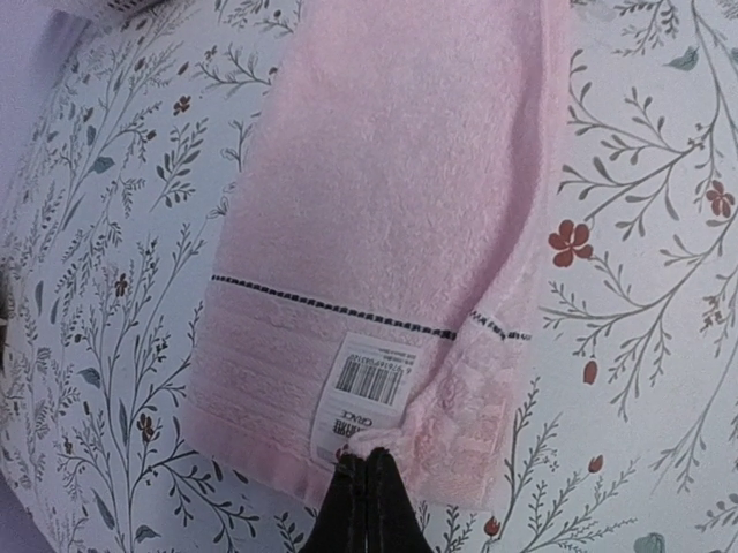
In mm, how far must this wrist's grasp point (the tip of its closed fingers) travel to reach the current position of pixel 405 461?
52

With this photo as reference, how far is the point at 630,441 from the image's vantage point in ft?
0.38

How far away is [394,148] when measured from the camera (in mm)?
168

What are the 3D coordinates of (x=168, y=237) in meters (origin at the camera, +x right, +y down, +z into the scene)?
(-0.115, -0.019, 0.211)

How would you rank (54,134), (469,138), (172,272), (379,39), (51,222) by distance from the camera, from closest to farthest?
(469,138), (379,39), (172,272), (51,222), (54,134)

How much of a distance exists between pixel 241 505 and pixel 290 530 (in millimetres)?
28

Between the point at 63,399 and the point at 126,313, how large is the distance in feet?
0.35

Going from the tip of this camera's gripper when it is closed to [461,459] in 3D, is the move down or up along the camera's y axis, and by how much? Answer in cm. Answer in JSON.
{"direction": "down", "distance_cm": 2.0}

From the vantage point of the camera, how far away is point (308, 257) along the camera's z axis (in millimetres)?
172

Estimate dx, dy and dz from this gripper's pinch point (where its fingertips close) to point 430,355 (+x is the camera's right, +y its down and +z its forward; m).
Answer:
(0.024, -0.020, 0.052)

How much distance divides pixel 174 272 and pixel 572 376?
0.20 m

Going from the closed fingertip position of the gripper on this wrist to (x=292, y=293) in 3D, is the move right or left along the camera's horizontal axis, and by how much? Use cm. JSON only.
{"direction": "left", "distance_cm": 3.3}

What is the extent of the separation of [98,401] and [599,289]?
0.29 meters

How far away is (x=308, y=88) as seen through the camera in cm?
19.0

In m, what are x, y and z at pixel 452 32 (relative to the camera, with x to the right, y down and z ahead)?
(0.043, -0.119, 0.168)

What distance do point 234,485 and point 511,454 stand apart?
0.425ft

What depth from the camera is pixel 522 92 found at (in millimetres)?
154

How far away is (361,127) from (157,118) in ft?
0.55

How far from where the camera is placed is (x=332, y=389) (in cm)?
15.5

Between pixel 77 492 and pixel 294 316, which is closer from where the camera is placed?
pixel 294 316

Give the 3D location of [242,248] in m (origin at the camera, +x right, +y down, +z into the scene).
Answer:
(-0.060, -0.011, 0.187)

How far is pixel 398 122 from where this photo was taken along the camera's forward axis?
17.0cm

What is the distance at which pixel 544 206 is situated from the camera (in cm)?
14.5

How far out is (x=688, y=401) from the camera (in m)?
0.11

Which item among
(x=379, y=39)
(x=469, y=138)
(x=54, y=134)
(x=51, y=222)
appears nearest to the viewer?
(x=469, y=138)

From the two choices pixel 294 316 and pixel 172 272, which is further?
pixel 172 272

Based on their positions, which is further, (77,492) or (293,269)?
(77,492)
